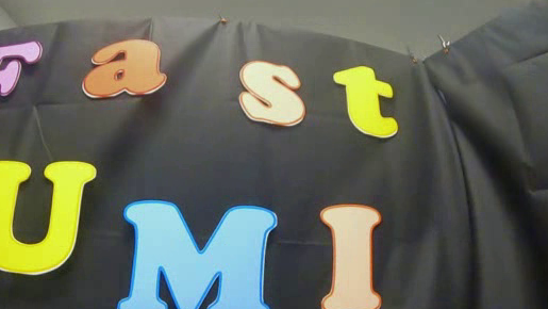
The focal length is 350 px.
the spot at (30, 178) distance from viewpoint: 26.5 in
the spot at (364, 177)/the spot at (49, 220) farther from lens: the spot at (364, 177)
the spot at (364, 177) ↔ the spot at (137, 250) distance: 23.8 in
